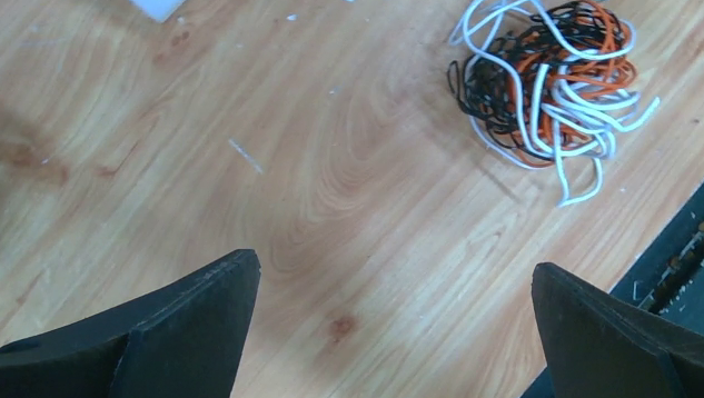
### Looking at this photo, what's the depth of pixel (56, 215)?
24.3 cm

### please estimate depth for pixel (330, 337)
26.4 cm

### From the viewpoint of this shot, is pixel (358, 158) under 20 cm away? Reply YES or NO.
NO

